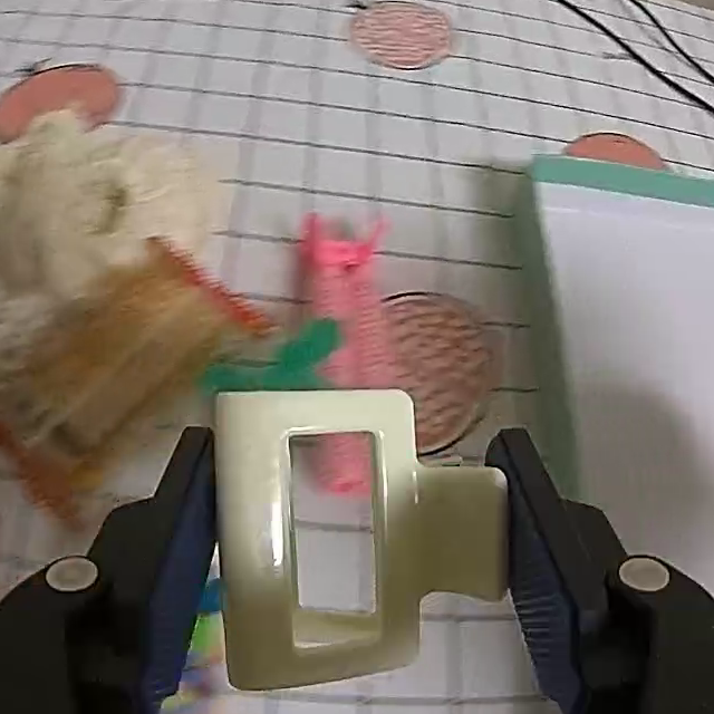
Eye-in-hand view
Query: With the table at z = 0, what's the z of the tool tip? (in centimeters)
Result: 10.1cm
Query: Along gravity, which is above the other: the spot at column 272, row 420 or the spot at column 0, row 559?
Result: The spot at column 272, row 420
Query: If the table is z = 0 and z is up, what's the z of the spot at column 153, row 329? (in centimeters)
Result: 2.8cm
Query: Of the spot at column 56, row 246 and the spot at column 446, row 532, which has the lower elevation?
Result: The spot at column 56, row 246
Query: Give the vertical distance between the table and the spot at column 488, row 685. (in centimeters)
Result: 0.0cm
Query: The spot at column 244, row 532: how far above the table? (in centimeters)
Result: 11.9cm
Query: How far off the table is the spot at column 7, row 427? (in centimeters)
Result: 2.9cm
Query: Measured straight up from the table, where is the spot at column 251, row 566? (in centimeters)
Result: 11.7cm
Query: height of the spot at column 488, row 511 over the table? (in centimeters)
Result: 12.6cm
